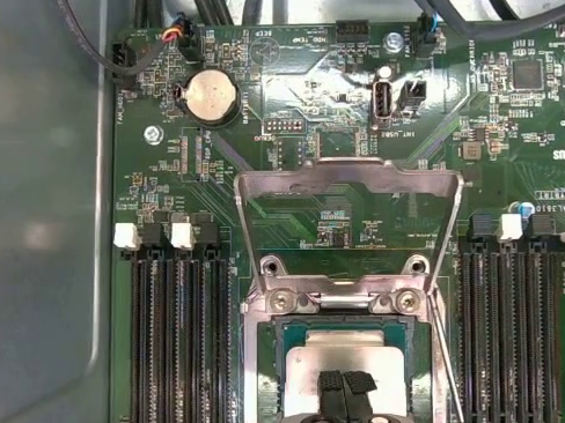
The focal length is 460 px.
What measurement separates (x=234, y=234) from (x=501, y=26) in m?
0.127

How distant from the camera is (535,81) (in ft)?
0.561

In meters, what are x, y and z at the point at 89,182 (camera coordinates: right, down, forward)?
(-0.071, -0.011, 0.175)

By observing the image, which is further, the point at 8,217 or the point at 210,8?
the point at 210,8

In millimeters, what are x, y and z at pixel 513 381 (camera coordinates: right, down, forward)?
(85, 63, 163)

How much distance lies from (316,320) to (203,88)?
0.322 ft

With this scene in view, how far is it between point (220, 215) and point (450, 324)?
0.097 meters

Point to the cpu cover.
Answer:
(345,173)

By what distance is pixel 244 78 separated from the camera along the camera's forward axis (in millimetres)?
184

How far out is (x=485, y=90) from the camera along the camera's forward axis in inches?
6.83

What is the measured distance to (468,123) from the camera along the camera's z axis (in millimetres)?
173

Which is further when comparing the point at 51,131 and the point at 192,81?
the point at 192,81

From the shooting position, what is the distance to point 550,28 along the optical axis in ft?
0.565

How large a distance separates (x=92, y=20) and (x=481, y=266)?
0.566 ft

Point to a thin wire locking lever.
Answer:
[446,351]

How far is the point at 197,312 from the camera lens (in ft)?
0.577

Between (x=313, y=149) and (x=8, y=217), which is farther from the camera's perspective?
(x=313, y=149)

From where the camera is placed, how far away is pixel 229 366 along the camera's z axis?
17.6 centimetres

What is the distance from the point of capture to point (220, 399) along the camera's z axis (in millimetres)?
174
